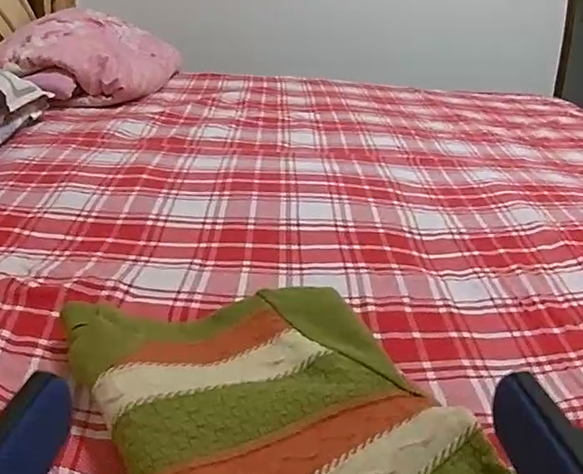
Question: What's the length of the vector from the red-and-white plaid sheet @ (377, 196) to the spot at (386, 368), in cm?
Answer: 41.2 centimetres

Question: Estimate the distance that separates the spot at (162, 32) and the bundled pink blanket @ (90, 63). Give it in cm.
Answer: 103.7 centimetres

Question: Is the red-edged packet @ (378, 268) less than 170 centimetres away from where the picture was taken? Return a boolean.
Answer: No red-edged packet in view

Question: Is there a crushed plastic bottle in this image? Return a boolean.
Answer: False

